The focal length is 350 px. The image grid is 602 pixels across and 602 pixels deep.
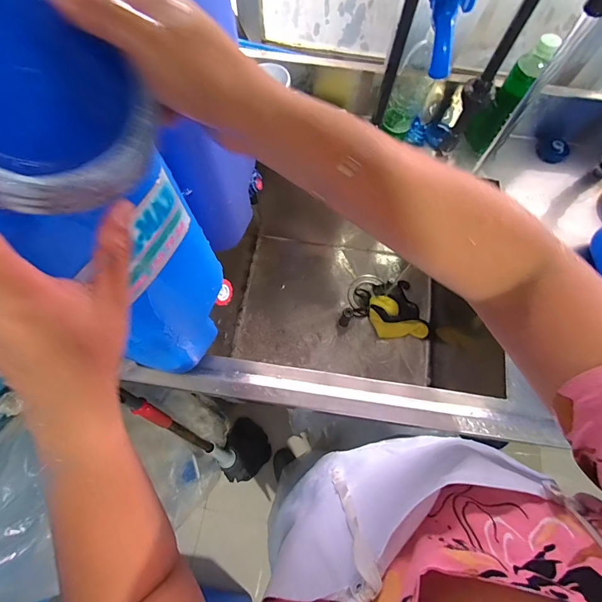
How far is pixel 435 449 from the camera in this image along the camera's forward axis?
0.336 meters

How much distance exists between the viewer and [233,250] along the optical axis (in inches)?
38.22

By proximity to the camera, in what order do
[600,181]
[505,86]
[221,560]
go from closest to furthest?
[505,86]
[600,181]
[221,560]

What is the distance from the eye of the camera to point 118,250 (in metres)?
0.193

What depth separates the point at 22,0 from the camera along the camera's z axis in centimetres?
16.7

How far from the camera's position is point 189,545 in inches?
47.37

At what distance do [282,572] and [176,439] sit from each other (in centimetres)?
77.2

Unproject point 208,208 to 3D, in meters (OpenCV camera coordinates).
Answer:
(-0.128, -0.128, 0.490)

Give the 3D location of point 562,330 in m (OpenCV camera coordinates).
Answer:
(0.172, 0.020, 0.232)

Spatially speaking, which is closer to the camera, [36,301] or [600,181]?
[36,301]

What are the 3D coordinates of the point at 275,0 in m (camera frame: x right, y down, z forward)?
(-0.050, -0.587, 0.691)

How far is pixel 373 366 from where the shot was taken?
0.924 metres

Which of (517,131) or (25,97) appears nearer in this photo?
(25,97)

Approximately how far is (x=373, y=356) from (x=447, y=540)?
0.714 meters

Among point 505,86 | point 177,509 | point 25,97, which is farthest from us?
point 177,509

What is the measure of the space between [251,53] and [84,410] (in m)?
0.713

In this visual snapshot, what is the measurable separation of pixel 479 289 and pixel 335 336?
0.691 m

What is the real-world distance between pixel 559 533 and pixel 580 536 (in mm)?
11

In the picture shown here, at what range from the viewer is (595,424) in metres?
0.210

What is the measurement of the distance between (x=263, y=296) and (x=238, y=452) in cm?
64.0

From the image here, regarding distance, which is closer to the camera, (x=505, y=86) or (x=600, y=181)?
(x=505, y=86)

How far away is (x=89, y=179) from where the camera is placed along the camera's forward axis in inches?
6.84

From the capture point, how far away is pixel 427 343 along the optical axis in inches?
36.45
